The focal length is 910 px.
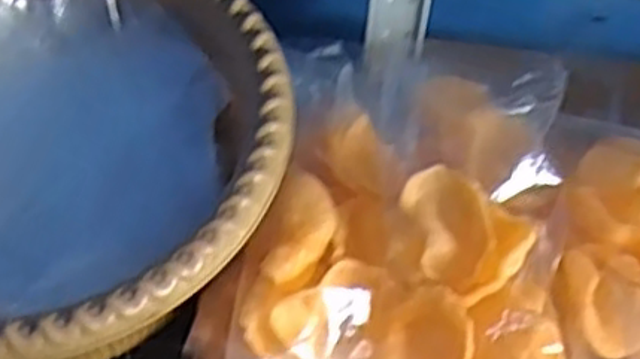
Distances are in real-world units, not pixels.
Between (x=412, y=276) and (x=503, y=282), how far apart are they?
0.041 metres

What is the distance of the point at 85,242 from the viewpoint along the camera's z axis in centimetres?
46.1

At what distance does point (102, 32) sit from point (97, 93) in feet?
0.135

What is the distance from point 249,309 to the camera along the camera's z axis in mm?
422

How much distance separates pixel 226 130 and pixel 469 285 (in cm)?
16.2

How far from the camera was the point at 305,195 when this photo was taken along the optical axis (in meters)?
0.439

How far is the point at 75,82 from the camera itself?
0.519m

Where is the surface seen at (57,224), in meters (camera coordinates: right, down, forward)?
(-0.138, 0.024, 0.466)

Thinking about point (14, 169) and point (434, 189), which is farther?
point (14, 169)

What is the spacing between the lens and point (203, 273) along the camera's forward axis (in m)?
0.399

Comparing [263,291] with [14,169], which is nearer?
[263,291]

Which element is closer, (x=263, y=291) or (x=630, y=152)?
(x=263, y=291)

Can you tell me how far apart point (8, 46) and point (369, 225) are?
0.240m

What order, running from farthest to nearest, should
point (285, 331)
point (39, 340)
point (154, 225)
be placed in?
point (154, 225) > point (285, 331) > point (39, 340)

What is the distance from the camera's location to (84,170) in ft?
1.607

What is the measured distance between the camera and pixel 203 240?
39.9 cm

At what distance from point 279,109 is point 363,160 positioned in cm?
5.6

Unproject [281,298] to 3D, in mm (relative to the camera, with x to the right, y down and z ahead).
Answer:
(-18, 56, 425)

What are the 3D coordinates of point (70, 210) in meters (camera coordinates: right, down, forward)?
(-0.133, 0.017, 0.473)

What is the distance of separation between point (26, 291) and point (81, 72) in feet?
0.480

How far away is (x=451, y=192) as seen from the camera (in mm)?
438

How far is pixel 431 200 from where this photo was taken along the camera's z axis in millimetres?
439

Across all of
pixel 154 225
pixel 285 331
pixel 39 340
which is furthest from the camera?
pixel 154 225
